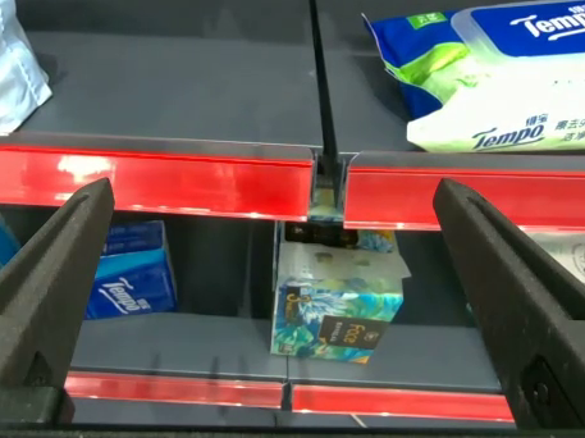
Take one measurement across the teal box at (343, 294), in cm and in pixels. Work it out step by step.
Actual size ≈ 13.4 cm
Edges: (275, 290), (403, 299)
Size in pixels = √((403 − 275)² + (299 − 290)²) = 128 px
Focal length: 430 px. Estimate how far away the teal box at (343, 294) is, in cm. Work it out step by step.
Depth = focal length × actual size ÷ size in pixels = 430 × 13.4 ÷ 128 = 45.0 cm
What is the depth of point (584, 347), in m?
0.072
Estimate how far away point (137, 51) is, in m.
0.330
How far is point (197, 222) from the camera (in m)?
0.727
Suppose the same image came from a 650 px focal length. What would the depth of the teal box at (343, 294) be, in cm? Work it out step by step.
Depth = focal length × actual size ÷ size in pixels = 650 × 13.4 ÷ 128 = 68.0 cm
